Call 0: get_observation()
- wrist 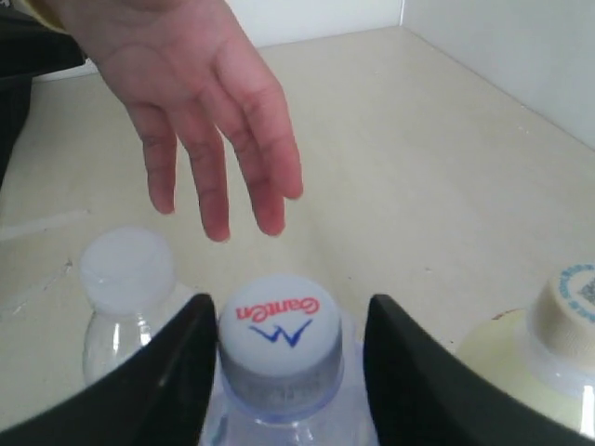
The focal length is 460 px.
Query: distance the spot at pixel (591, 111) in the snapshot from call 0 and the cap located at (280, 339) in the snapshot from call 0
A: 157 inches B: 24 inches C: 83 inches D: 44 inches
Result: B
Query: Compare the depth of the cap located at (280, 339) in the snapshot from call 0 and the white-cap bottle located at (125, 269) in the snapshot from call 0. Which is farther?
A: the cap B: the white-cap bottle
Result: B
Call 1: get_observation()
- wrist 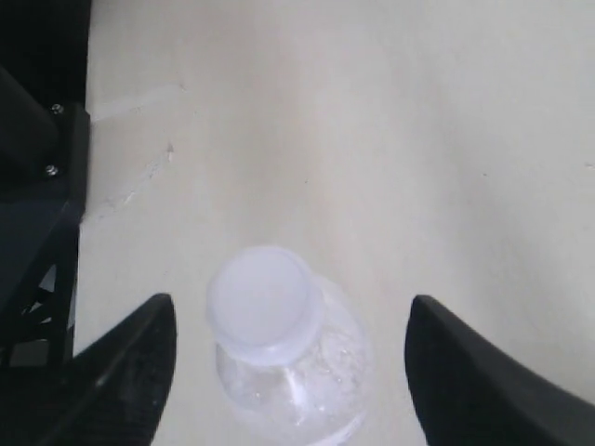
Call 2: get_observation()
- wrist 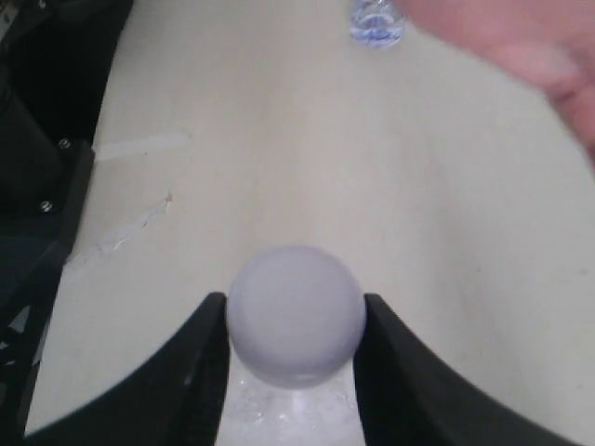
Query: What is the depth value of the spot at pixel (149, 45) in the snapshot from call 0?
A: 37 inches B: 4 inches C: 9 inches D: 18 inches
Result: C
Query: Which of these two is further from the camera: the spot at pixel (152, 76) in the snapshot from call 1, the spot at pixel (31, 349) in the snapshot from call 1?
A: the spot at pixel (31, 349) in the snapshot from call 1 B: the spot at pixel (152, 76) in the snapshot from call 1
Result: B
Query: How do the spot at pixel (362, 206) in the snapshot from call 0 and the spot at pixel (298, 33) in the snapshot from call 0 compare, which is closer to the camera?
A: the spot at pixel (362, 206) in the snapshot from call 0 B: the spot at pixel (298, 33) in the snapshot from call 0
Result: A
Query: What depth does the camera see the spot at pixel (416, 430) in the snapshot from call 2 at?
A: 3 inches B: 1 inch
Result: A
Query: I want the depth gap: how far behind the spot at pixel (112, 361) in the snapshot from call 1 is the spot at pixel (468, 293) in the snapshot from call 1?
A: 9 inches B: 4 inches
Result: A
